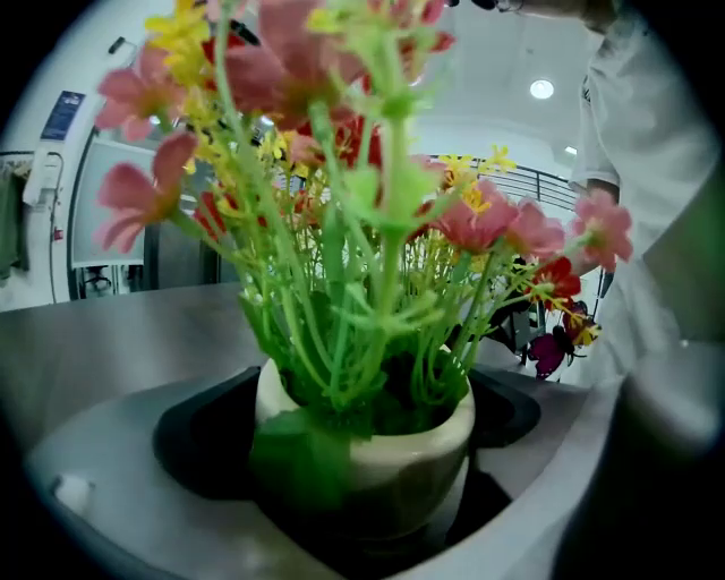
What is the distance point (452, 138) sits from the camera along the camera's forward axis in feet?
10.25

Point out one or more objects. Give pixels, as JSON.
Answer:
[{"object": "cream flower pot", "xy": [380, 449]}]

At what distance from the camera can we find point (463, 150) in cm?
301.0
